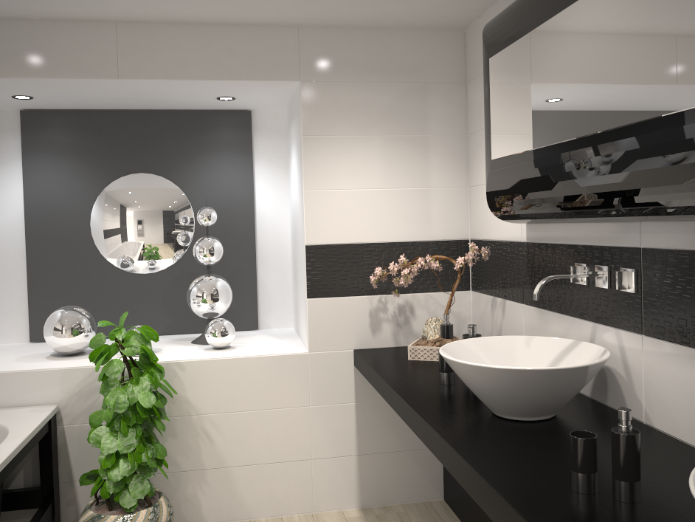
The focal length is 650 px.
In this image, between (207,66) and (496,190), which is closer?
(496,190)

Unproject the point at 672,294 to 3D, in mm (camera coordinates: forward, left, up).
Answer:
(1924, -955, -99)

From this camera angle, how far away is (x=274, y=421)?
3395 millimetres

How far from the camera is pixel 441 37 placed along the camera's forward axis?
11.3 feet

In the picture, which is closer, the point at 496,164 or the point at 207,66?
the point at 496,164

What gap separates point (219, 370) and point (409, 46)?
195 centimetres

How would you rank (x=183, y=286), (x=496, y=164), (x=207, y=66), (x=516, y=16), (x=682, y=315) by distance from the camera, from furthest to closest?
(x=183, y=286) > (x=207, y=66) > (x=496, y=164) > (x=516, y=16) > (x=682, y=315)

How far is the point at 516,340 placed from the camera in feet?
8.15

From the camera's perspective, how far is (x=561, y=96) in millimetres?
1987

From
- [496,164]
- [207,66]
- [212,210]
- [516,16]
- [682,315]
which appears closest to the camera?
[682,315]

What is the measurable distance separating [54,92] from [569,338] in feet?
9.31

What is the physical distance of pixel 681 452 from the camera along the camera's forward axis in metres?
1.82

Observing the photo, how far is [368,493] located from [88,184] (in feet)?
7.96

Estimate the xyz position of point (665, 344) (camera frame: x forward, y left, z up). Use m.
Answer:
(1.97, -0.95, -0.25)

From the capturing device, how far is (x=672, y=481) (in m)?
1.63

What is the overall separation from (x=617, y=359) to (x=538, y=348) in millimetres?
302

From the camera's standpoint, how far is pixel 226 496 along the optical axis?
11.1ft

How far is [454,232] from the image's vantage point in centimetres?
352

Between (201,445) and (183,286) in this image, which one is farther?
(183,286)

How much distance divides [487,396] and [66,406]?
214 cm

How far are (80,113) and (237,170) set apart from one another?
98cm

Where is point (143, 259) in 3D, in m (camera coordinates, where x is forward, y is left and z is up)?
(4.00, 1.25, 0.01)

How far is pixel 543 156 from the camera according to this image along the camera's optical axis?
213 centimetres
